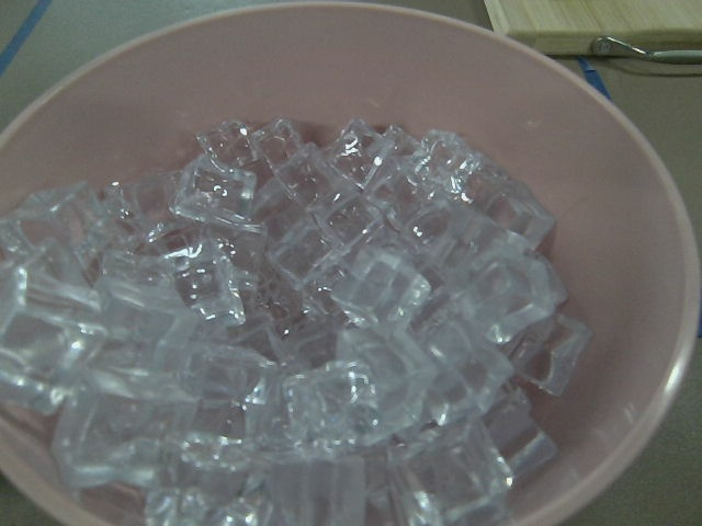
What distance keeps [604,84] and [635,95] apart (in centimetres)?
2.1

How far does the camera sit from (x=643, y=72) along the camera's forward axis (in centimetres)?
35.1

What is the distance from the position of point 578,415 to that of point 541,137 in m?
0.106

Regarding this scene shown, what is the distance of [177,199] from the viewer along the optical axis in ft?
0.582

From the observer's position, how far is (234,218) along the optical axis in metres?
0.176

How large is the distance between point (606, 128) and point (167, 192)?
0.159m

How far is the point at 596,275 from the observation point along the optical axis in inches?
7.20

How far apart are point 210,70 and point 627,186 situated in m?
0.162

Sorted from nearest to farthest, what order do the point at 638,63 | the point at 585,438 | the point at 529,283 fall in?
the point at 585,438 → the point at 529,283 → the point at 638,63

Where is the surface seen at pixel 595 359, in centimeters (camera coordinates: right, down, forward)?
(8.0, 3.1, 16.8)

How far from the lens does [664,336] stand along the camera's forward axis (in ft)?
0.463

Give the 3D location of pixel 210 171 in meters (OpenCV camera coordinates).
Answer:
(-0.055, -0.037, 0.199)

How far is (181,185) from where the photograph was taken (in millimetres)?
194

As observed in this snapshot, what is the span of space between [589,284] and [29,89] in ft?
1.148

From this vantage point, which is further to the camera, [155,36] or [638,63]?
[638,63]

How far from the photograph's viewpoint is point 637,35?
0.352 meters

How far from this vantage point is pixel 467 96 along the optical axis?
0.694 ft

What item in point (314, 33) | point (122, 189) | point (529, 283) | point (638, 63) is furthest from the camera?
point (638, 63)

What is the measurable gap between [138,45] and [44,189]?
0.063m

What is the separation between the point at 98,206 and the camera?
0.580 feet

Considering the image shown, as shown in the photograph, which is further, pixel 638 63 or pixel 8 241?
pixel 638 63

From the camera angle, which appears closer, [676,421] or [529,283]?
[529,283]

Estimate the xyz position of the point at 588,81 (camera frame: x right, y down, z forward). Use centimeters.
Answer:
(16.0, -12.5, 34.5)
